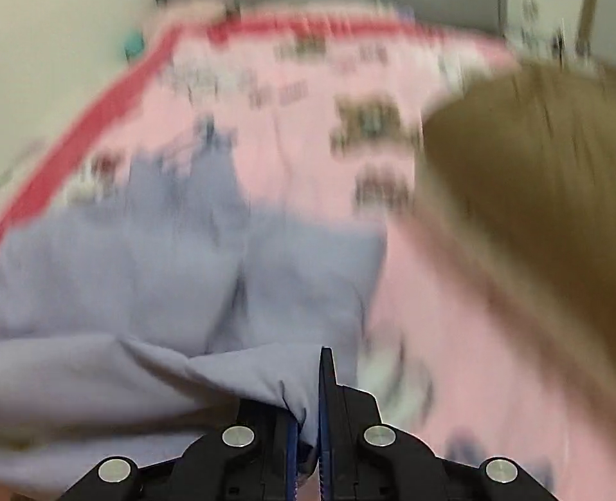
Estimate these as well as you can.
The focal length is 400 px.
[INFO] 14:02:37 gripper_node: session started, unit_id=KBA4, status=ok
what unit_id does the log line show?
KBA4
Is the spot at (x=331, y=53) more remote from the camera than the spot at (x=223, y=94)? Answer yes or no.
yes
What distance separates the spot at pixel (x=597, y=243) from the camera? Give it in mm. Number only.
285
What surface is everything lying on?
A pink patterned cloth with a red border, likely a bedspread.
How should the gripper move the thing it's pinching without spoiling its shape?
Keep a firm pinch on the edge and move it slowly so it doesn't bunch up or drag.
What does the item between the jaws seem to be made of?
It looks like a soft, thin woven fabric.
